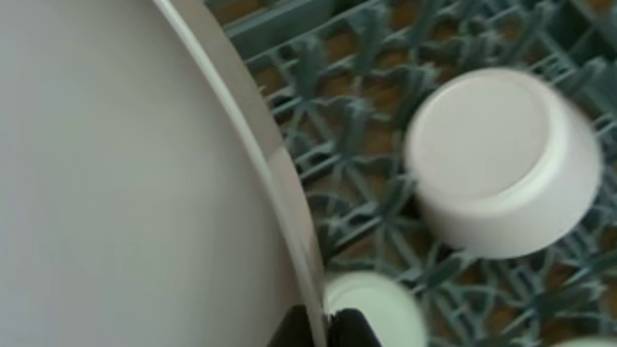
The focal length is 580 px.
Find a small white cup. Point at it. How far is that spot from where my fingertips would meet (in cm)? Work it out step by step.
Where the fingertips would meet: at (321, 339), depth ≈ 9.5 cm
Small white cup: at (502, 158), depth ≈ 32.1 cm
Ahead = object depth - fingertip depth = 32.1 - 9.5 = 22.6 cm
Right of the fingertips ≈ 10.1 cm
Down from the fingertips ≈ -1.8 cm
Total distance = √(ahead² + right² + down²) = √(22.6² + 10.1² + (-1.8)²) = 24.8 cm
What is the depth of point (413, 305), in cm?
26.2
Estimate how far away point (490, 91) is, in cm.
34.1
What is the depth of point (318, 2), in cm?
41.0
